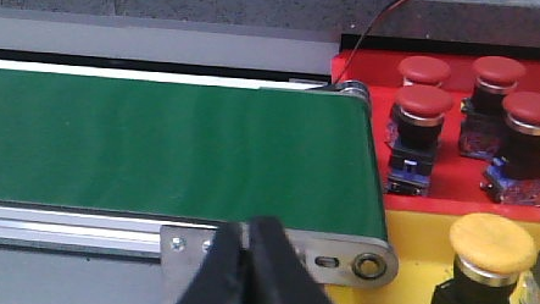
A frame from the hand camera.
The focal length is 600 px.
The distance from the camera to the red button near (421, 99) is forty centimetres.
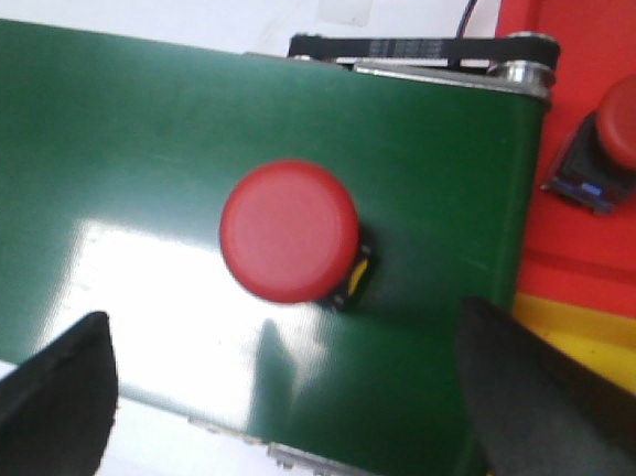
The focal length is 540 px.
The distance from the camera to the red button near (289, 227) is thirteen centimetres.
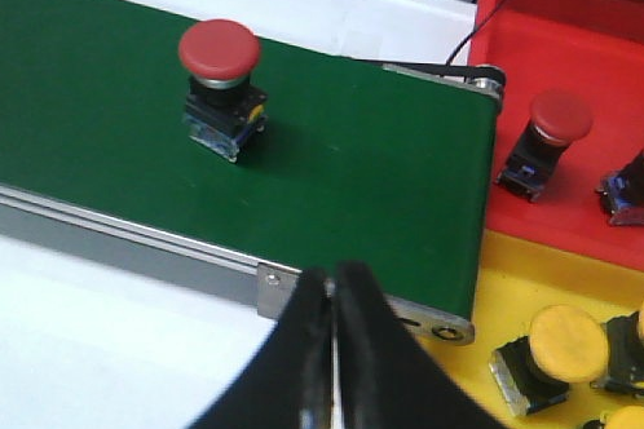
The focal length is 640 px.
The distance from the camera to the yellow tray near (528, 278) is forty centimetres.
